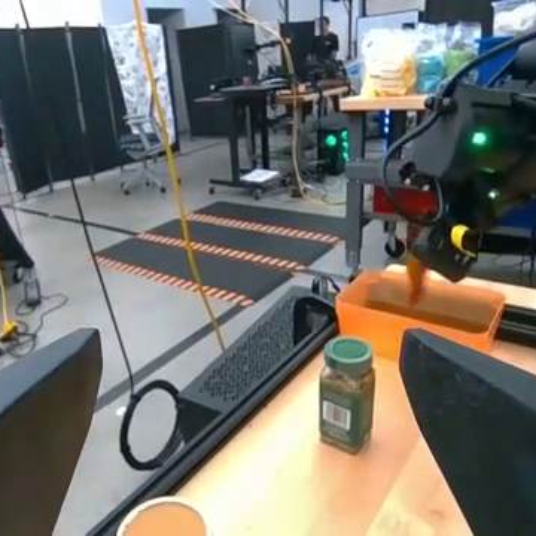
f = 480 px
### What planar move lines the claw up with the green-lidded jar seen at <347, 377>, no forward motion, in cm?
right by 11.8; down by 18.9

### How far must you still advance to be level with the green-lidded jar seen at <347, 377>, in cm?
29.1

